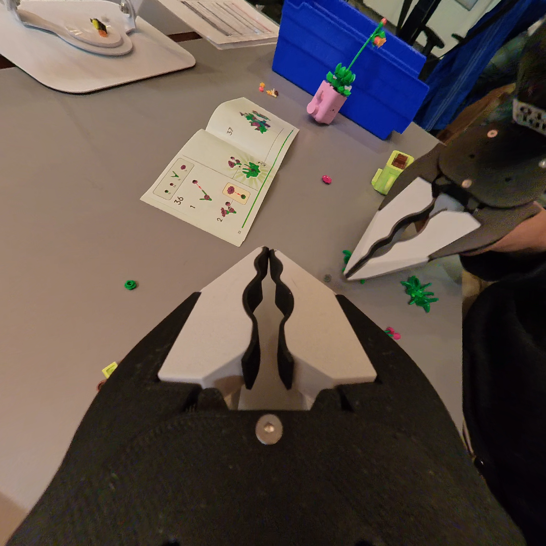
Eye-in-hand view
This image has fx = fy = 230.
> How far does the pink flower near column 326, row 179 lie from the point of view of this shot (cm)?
32.9 cm, roughly.
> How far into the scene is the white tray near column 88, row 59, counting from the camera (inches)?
The depth is 10.9 in.
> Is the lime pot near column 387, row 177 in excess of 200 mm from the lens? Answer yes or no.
yes
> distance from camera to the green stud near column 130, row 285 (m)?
The depth is 0.177 m.
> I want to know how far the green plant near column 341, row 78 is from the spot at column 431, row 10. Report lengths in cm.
Best guess: 246.8 cm.
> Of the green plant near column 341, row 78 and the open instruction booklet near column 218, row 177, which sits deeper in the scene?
The green plant lies farther out.
